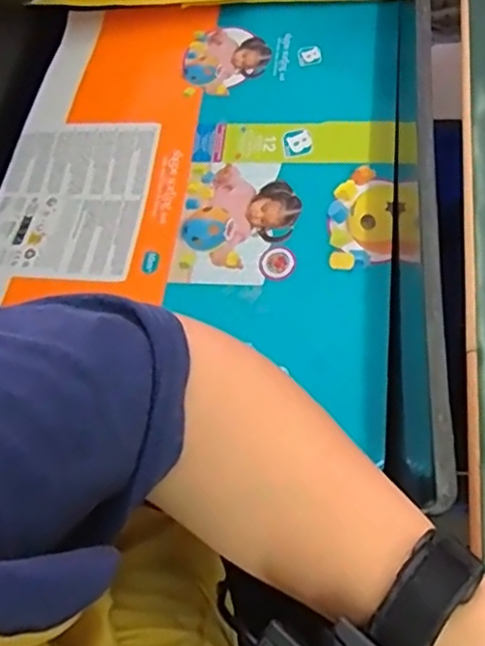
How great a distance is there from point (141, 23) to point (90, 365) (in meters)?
0.520

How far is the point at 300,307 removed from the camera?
0.549m

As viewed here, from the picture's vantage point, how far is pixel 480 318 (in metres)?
0.339

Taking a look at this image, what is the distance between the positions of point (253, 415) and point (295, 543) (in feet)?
0.178

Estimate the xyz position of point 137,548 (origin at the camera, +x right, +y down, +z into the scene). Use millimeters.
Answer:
(-61, 134, 431)

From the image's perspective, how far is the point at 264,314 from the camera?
555 mm

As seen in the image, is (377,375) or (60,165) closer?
(377,375)

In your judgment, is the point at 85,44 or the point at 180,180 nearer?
the point at 180,180

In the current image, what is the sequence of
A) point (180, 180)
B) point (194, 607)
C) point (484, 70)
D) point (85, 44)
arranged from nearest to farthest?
point (484, 70)
point (194, 607)
point (180, 180)
point (85, 44)

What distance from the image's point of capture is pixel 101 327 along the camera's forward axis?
0.279 meters

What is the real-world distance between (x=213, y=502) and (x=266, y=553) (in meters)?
0.030

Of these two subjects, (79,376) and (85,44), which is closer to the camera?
(79,376)

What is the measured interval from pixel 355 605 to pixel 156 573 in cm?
19.3

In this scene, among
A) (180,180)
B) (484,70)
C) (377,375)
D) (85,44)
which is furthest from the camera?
(85,44)

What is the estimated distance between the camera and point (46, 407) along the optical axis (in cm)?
23.5

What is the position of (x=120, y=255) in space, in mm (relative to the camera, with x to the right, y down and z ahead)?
(-111, -65, 597)

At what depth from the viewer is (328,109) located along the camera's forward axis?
0.590 m

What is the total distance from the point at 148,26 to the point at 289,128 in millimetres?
205

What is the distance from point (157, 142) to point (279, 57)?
0.500 feet

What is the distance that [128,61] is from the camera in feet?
2.148

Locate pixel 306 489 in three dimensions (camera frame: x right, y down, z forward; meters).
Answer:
(0.028, 0.068, 0.279)

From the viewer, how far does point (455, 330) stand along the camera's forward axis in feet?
1.121

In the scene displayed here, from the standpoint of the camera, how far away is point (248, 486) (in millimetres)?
286
